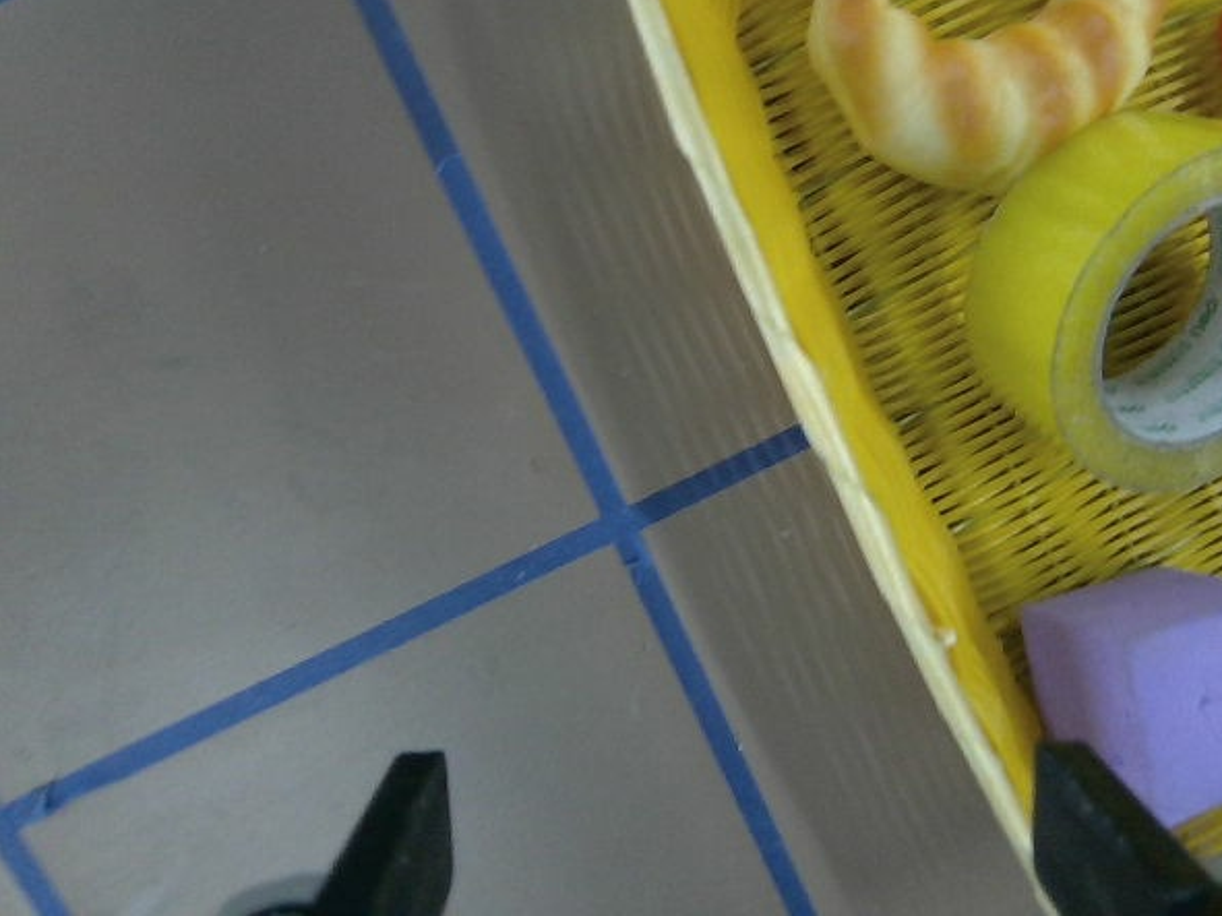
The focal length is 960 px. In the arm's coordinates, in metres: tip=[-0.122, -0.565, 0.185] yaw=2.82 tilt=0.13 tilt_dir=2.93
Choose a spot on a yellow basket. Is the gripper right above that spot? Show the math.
Yellow basket: at (974, 513)
Where the gripper would land: (637, 541)
Gap right in the image ≈ 0.121 m
Gap up in the image ≈ 0.006 m
Image right, in the arm's axes = (cos(yaw), sin(yaw)) = (cos(2.82), sin(2.82)) = (-0.949, 0.316)
Image up, in the arm's axes = (-sin(yaw), cos(yaw)) = (-0.316, -0.949)
Move = gap right * image right + gap up * image up = 0.121 * (-0.949, 0.316) + 0.006 * (-0.316, -0.949) = (-0.117, 0.033) m
Target = tip + move = (-0.122, -0.565) + (-0.117, 0.033) = (-0.239, -0.532) m
Distance to move = sqrt((-0.117)^2 + 0.033^2) = 0.122 m
Lined up (within 0.02 m)? 0.122 >= 0.02, so no
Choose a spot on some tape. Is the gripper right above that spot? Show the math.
Tape: at (1204, 408)
Where the gripper would land: (637, 541)
Gap right in the image ≈ 0.182 m
Gap up in the image ≈ 0.045 m
Image right, in the arm's axes = (cos(yaw), sin(yaw)) = (cos(2.82), sin(2.82)) = (-0.949, 0.316)
Image up, in the arm's axes = (-sin(yaw), cos(yaw)) = (-0.316, -0.949)
Move = gap right * image right + gap up * image up = 0.182 * (-0.949, 0.316) + 0.045 * (-0.316, -0.949) = (-0.187, 0.015) m
Target = tip + move = (-0.122, -0.565) + (-0.187, 0.015) = (-0.309, -0.550) m
Distance to move = sqrt((-0.187)^2 + 0.015^2) = 0.188 m
Lined up (within 0.02 m)? 0.188 >= 0.02, so no
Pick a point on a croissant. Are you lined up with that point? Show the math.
Croissant: at (960, 114)
Where the gripper would land: (637, 541)
Gap right in the image ≈ 0.096 m
Gap up in the image ≈ 0.136 m
Image right, in the arm's axes = (cos(yaw), sin(yaw)) = (cos(2.82), sin(2.82)) = (-0.949, 0.316)
Image up, in the arm's axes = (-sin(yaw), cos(yaw)) = (-0.316, -0.949)
Move = gap right * image right + gap up * image up = 0.096 * (-0.949, 0.316) + 0.136 * (-0.316, -0.949) = (-0.134, -0.099) m
Target = tip + move = (-0.122, -0.565) + (-0.134, -0.099) = (-0.256, -0.664) m
Distance to move = sqrt((-0.134)^2 + (-0.099)^2) = 0.167 m
Lined up (within 0.02 m)? 0.167 >= 0.02, so no
